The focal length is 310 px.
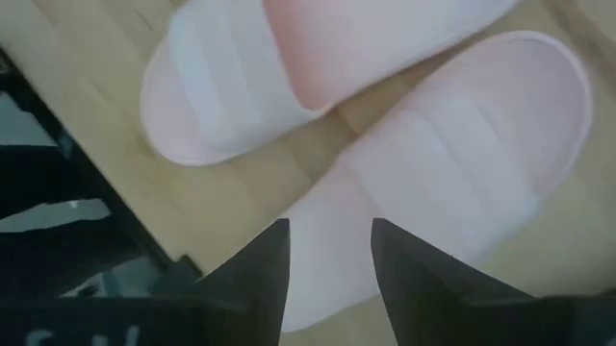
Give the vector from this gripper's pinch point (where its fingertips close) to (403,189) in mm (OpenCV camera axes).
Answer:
(48, -10, 79)

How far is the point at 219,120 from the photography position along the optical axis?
0.19 metres

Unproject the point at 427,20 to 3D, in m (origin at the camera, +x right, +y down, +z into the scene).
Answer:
(0.071, -0.092, 0.183)

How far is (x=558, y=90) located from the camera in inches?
6.73

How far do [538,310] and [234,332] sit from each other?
4.2 cm

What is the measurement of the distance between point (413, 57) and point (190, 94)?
0.14 metres

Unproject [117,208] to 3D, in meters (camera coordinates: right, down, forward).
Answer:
(-0.174, 0.030, 0.286)

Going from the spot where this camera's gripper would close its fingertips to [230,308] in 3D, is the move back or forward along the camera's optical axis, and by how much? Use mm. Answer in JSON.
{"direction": "back", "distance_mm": 65}

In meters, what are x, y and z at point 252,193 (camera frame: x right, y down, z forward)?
(-0.044, 0.014, 0.253)

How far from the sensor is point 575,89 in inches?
6.70

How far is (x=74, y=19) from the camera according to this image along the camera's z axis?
25.4 cm

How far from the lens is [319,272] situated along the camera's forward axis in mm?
220

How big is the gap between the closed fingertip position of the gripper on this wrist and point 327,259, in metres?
0.11

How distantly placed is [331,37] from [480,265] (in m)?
0.19

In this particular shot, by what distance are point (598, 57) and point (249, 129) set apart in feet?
0.68

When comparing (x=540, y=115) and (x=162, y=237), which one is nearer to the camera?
(x=540, y=115)

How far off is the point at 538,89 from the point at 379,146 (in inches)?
3.61

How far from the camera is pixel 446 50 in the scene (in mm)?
196

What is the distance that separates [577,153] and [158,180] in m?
0.30

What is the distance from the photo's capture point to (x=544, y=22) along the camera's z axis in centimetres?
18.2

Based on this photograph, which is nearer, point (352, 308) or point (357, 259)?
point (357, 259)

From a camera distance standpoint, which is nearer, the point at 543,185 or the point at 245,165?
the point at 543,185

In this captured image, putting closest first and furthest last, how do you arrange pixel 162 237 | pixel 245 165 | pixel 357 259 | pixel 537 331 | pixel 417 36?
pixel 537 331 < pixel 417 36 < pixel 357 259 < pixel 245 165 < pixel 162 237

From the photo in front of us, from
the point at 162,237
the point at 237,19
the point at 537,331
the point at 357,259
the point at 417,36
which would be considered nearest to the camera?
the point at 537,331

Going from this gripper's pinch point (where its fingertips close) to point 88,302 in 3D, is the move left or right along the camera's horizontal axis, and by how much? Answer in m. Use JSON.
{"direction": "left", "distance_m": 0.035}

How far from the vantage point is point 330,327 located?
0.876ft

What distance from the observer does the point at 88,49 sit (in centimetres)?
25.7
